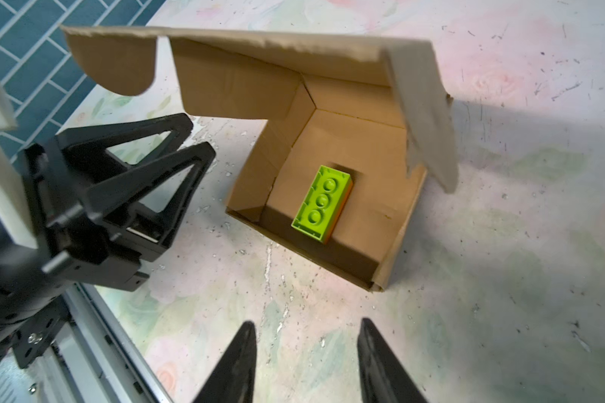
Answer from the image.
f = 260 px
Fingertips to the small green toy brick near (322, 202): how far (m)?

0.156 m

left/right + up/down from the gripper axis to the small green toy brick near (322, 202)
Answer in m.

right: 0.022 m; down: 0.035 m

